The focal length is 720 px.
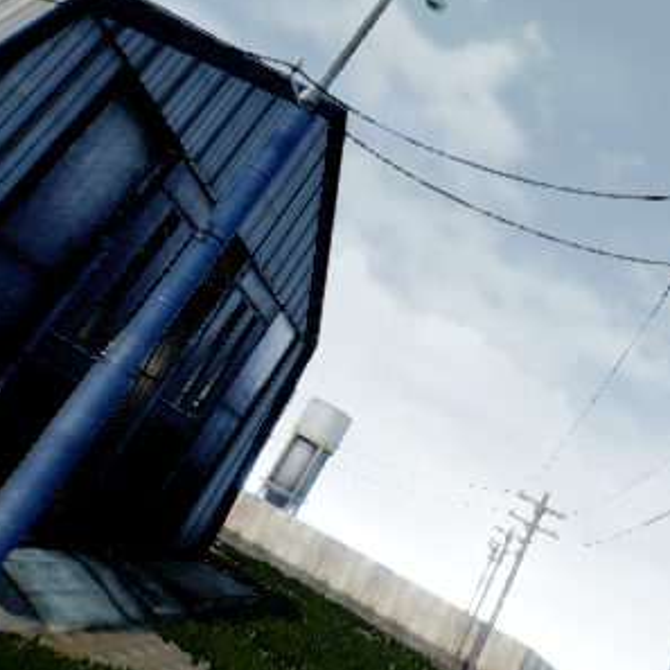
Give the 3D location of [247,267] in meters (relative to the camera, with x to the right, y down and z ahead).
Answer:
(-2.88, -2.45, 26.24)

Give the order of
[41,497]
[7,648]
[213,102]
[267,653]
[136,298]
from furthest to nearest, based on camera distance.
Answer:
[267,653] > [136,298] > [213,102] > [7,648] > [41,497]

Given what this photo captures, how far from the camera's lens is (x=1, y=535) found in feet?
18.5

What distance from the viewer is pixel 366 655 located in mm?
36588

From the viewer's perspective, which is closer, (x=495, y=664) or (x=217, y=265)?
(x=217, y=265)

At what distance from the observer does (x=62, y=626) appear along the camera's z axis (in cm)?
1990

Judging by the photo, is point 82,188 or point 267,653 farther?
point 267,653

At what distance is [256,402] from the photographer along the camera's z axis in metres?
33.2

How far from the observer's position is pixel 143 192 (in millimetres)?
20443

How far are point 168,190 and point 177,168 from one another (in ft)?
2.10

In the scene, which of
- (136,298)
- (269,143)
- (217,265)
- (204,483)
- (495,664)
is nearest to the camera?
(269,143)

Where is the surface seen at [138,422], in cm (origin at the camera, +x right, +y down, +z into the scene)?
(-594, 266, 2507)

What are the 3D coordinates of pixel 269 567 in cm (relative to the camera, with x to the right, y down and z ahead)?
(-397, 1573, 5326)

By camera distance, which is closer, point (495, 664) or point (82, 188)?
point (82, 188)

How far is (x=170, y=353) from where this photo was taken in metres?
38.1

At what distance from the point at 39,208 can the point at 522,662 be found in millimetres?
44548

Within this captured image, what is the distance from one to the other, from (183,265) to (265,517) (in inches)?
2043

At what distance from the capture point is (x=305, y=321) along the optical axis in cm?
3440

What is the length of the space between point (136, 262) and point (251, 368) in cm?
1133

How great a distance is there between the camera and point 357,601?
174ft

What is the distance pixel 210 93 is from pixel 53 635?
13652 millimetres

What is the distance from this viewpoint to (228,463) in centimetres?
3440

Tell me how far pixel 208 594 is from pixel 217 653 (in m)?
6.48
